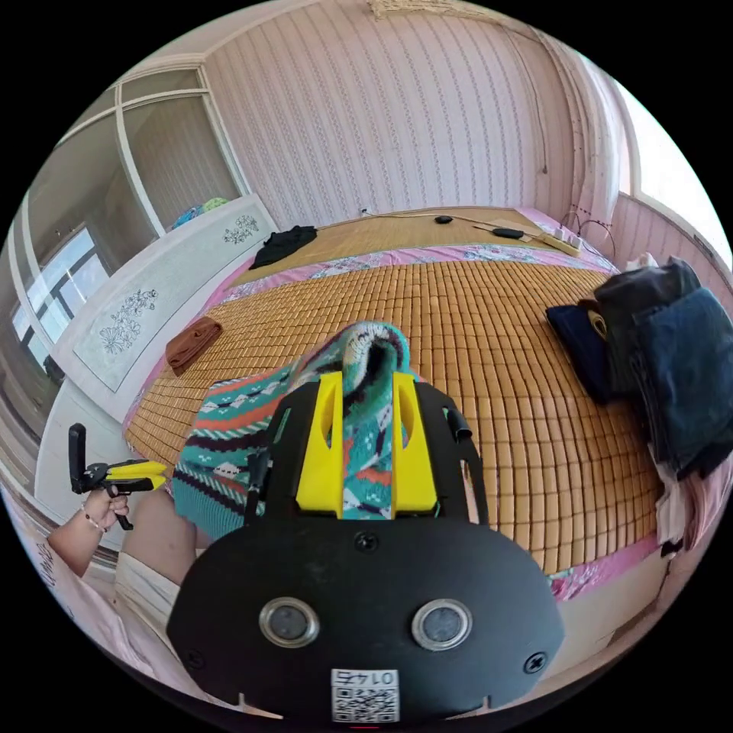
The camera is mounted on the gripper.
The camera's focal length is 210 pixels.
Operator: How far from the camera would you say the spot at (309, 442) is?
Robot: around 77 millimeters
Operator: Relative to the camera, is the spot at (193, 411) farther off than the spot at (221, 301)? (Y/N)
Robot: N
Operator: How much distance separates the camera from the spot at (383, 221)?
Robot: around 1221 millimeters
Operator: Checking: how far is the spot at (259, 366) from my camera right now?
Robot: around 535 millimeters
Operator: Estimate, in the real 3D scene, the distance from the spot at (383, 221) to the spot at (425, 218).
Robot: around 293 millimeters
Operator: The spot at (523, 211) is how far from the camera?
Robot: around 1016 millimeters
Operator: Say the depth of the spot at (425, 218).
Robot: around 1084 millimeters
